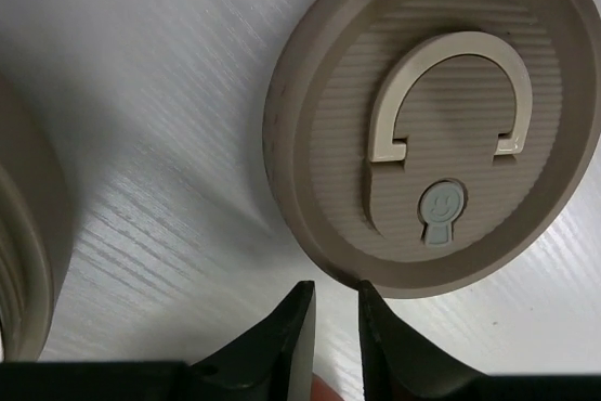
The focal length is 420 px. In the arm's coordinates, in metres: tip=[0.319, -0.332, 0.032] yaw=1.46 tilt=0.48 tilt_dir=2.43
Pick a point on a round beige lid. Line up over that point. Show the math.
Round beige lid: pixel (436, 105)
Where the gripper would land: (322, 269)
Error right in the picture ≈ 0.032 m
Error up in the picture ≈ 0.062 m
Picture right, in the arm's axes = (cos(yaw), sin(yaw)) = (cos(1.46), sin(1.46)) = (0.111, 0.994)
Picture up, in the arm's axes = (-sin(yaw), cos(yaw)) = (-0.994, 0.111)
Move = error right × picture right + error up × picture up = 0.032 × (0.111, 0.994) + 0.062 × (-0.994, 0.111) = (-0.058, 0.039) m
Goal = tip + move = (0.319, -0.332) + (-0.058, 0.039) = (0.261, -0.293) m
Length of the move = √((-0.058)² + 0.039²) = 0.070 m
Lined up before the move (within 0.02 m)? 0.070 ≥ 0.02, so no
